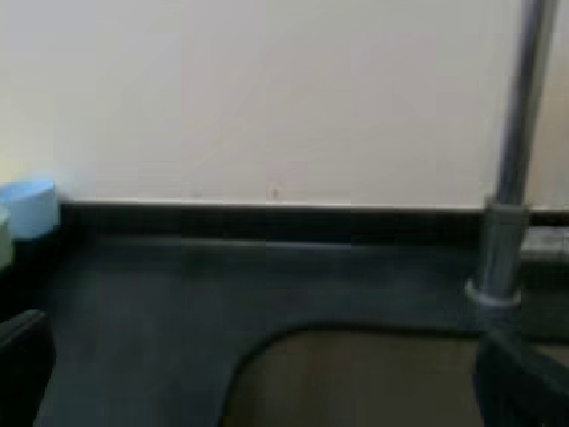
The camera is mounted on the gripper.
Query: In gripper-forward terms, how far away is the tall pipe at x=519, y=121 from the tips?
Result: ~27.9 cm
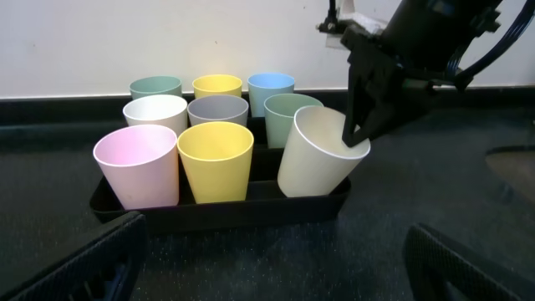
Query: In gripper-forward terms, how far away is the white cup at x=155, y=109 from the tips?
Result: ~28.0 cm
